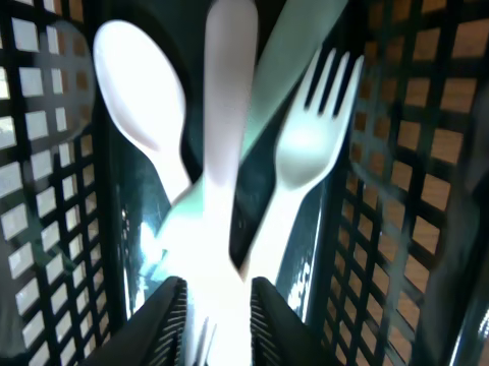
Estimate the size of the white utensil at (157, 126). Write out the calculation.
True size ≈ 7.3 cm
Edge pixels: (110, 22), (186, 188)
Apparent size = √((186 − 110)² + (188 − 22)²) = 183 px
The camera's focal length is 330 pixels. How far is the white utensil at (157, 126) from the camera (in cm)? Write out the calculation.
Distance from the camera = focal length × true size ÷ apparent size = 330 × 7.3 ÷ 183 = 13.2 cm
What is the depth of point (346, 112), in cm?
13.3
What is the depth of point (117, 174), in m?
0.153
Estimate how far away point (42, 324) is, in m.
0.105
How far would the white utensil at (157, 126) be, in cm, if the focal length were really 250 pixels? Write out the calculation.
Distance from the camera = focal length × true size ÷ apparent size = 250 × 7.3 ÷ 183 = 10.0 cm
